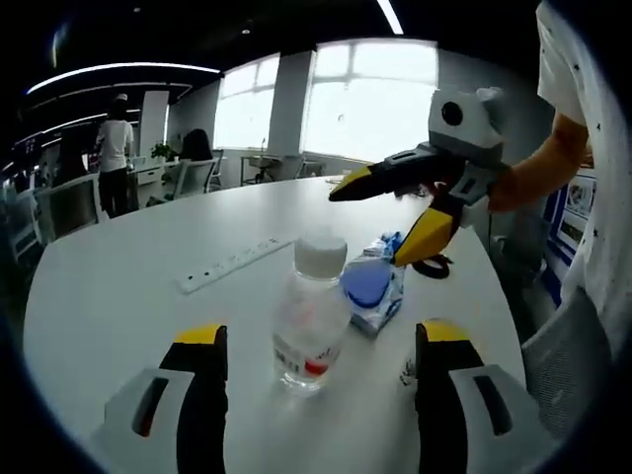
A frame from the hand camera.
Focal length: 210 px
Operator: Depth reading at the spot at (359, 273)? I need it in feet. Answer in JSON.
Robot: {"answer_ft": 1.3}
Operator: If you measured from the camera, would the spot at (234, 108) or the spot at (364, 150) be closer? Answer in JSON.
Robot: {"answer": "spot at (364, 150)"}
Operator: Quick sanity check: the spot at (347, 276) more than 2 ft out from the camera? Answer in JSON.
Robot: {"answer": false}
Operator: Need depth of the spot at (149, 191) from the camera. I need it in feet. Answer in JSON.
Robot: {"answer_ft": 6.5}
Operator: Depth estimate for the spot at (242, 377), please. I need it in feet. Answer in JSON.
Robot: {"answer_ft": 0.6}
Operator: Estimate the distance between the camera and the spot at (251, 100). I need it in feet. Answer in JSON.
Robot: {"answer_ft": 10.0}
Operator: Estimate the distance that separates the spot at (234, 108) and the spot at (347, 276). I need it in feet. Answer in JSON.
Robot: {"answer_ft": 13.9}
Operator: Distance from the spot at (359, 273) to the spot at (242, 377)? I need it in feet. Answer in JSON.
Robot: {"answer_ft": 0.9}
